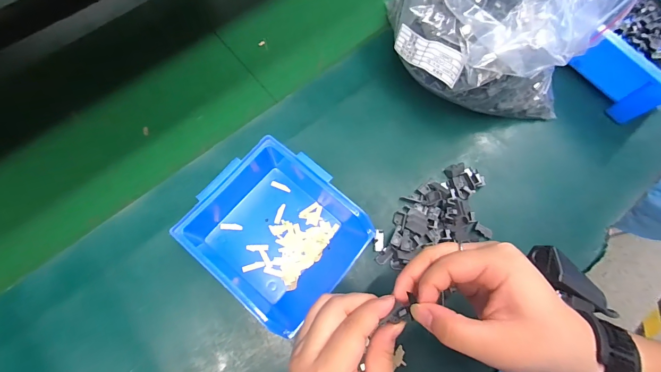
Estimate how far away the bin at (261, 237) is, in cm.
31.2
